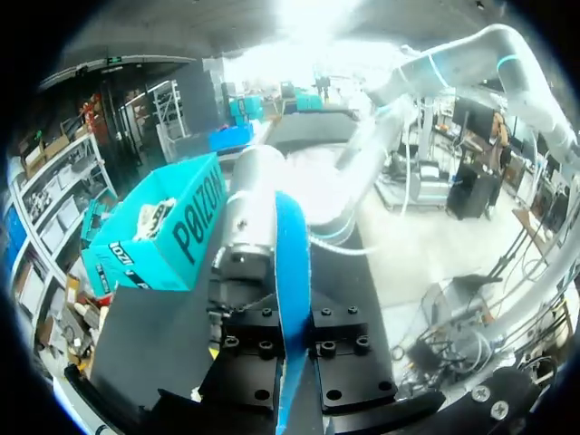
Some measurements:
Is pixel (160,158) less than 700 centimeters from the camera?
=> Yes
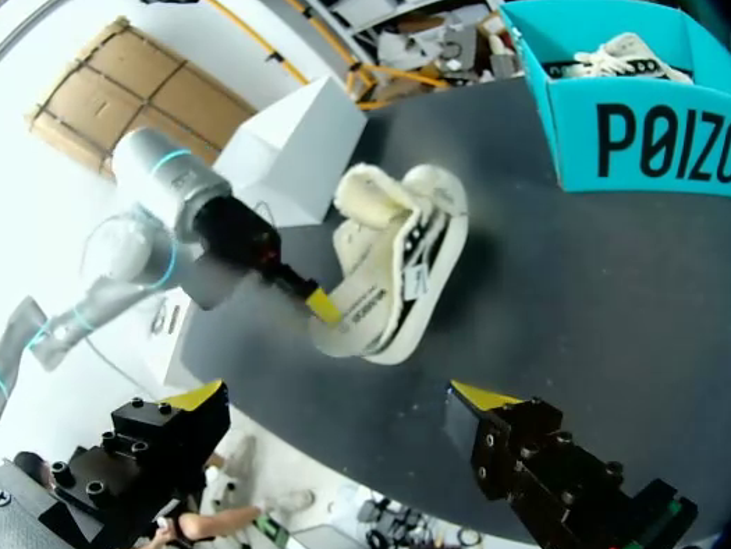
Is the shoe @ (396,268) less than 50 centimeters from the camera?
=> Yes
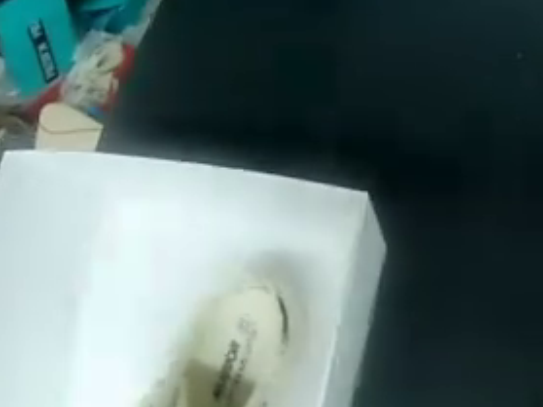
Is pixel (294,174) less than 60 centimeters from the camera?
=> Yes
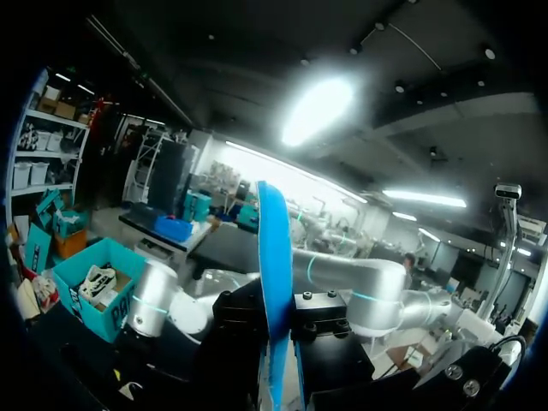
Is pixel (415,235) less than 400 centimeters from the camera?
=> No
